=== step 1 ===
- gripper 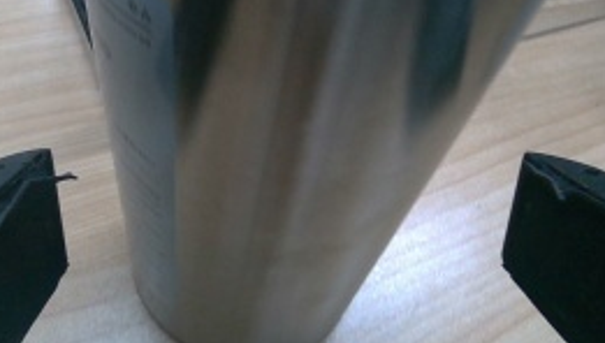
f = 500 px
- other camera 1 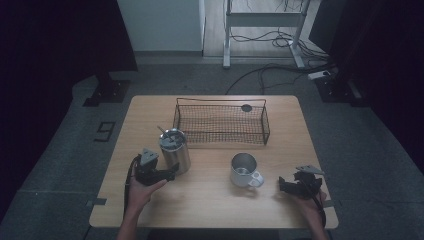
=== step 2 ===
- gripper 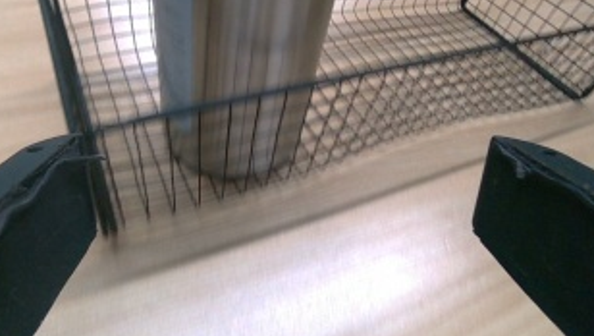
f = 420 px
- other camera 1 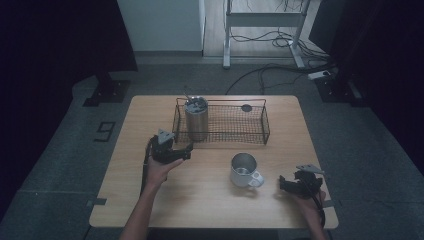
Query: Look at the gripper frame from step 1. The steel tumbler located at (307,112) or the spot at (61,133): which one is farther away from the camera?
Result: The spot at (61,133)
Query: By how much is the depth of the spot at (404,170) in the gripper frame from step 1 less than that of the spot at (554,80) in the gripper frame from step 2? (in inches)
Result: 10.0 inches
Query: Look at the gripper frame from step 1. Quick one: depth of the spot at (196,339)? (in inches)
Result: 6.4 inches
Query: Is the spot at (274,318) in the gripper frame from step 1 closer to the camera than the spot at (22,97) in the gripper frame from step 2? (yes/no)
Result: Yes
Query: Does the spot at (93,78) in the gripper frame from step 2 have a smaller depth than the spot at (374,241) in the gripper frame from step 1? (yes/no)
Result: No
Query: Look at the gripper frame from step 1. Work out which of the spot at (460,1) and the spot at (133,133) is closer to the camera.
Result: The spot at (460,1)
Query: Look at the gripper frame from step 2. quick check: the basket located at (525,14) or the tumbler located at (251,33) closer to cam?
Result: The tumbler
